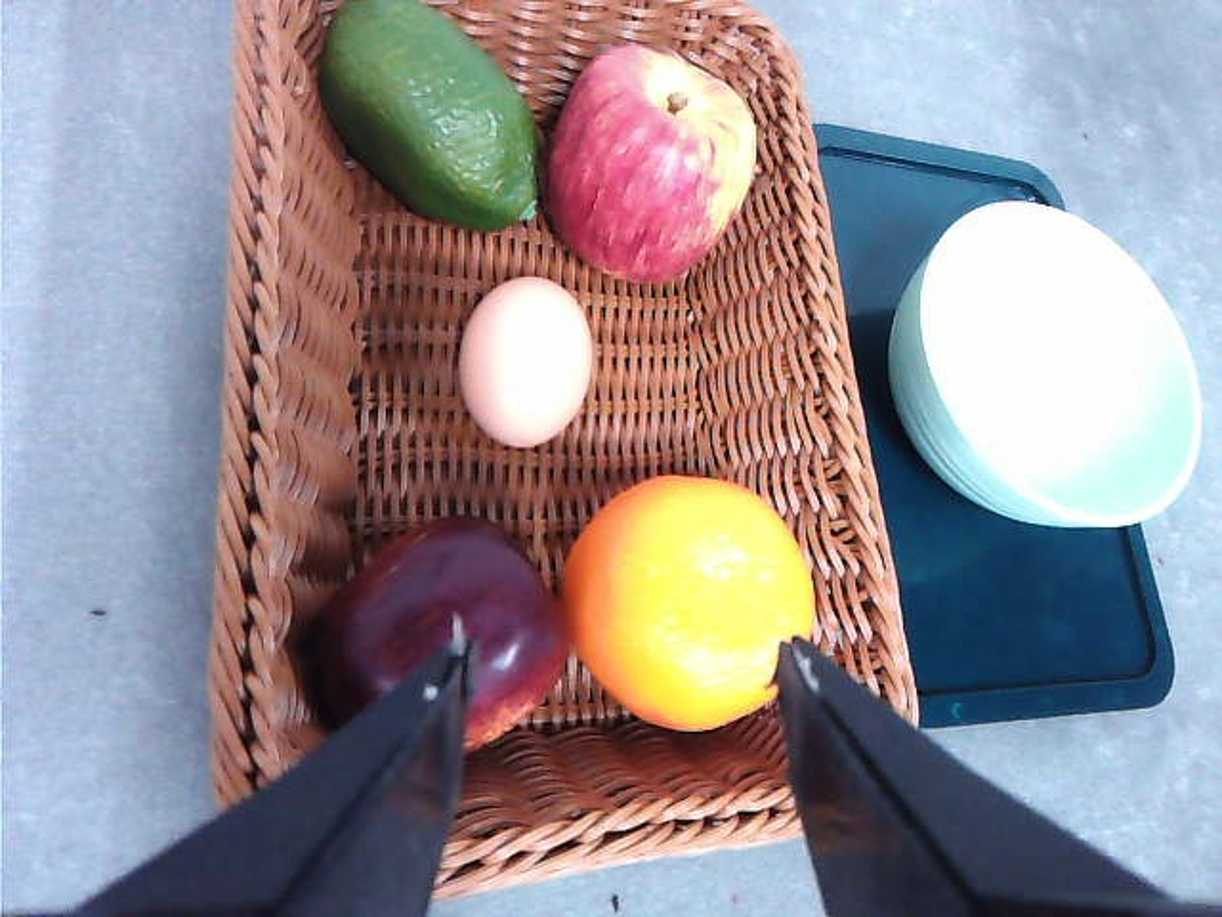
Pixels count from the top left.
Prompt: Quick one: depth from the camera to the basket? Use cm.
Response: Approximately 33.2 centimeters

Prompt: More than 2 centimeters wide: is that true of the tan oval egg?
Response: Yes

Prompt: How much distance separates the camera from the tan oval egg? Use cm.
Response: Approximately 27.3 centimeters

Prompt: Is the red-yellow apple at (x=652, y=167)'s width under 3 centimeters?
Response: No

